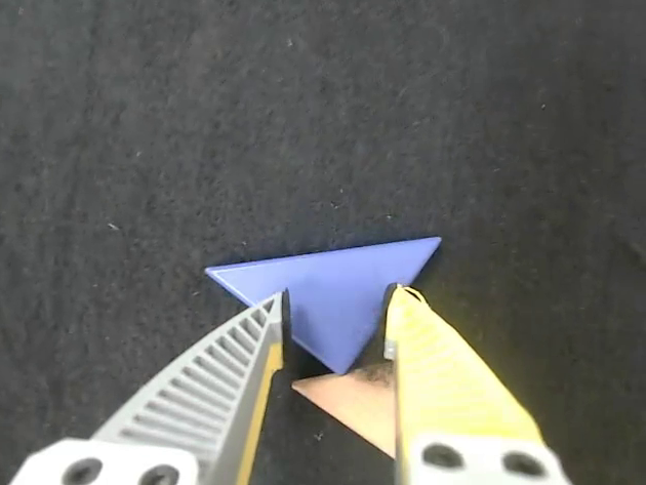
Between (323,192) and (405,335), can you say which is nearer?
(405,335)

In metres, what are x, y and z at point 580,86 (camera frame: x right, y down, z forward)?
(0.075, -0.045, 0.138)

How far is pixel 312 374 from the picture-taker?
5.20 inches

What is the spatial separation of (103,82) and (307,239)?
0.07 meters

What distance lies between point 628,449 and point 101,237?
6.34 inches

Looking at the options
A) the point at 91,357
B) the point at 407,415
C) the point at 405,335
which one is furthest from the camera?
the point at 91,357

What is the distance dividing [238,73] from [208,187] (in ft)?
0.11

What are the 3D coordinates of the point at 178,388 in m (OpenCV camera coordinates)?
(-0.028, 0.029, 0.092)

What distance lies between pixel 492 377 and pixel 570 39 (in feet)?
0.34

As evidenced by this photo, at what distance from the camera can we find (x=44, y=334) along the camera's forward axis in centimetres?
13.1

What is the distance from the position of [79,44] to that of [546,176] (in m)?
0.14

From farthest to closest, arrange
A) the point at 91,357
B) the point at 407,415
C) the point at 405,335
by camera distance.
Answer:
the point at 91,357, the point at 405,335, the point at 407,415

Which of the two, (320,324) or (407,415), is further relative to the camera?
(320,324)

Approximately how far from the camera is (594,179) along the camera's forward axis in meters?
0.14

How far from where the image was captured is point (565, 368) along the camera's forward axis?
13.4 centimetres

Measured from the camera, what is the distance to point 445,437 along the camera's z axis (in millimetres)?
78

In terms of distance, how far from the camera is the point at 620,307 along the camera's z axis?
13.5 cm

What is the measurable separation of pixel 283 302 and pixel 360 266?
0.02m

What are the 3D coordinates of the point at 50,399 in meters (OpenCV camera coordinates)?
(-0.077, 0.044, 0.130)

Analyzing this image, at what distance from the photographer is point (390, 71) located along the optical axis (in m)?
0.14

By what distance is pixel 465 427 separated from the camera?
84 millimetres

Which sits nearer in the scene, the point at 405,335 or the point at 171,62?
the point at 405,335

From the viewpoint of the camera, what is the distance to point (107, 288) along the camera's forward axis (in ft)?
0.43
